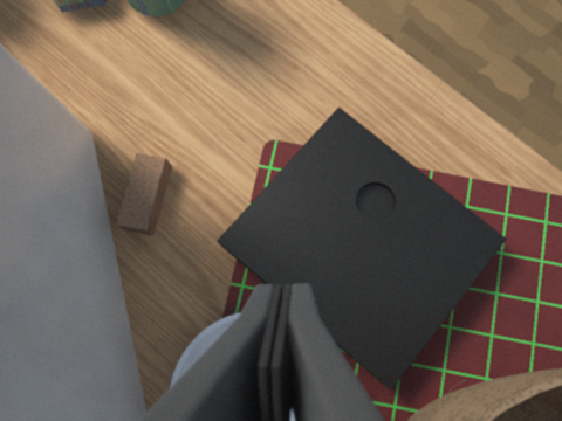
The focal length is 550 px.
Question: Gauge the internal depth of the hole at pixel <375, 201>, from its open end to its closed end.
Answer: 0.006 m

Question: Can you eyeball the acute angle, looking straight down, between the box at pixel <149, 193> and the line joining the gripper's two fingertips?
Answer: 78°

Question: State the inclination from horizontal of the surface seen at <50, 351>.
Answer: 90°

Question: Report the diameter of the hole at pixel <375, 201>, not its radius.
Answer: 0.029 m

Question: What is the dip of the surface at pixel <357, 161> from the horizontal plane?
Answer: 0°

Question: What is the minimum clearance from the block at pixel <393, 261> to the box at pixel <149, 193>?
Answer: 0.053 m

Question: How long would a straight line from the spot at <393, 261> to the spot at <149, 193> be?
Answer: 0.186 m

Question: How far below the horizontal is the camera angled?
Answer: 76°

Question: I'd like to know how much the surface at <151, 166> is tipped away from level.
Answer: 0°

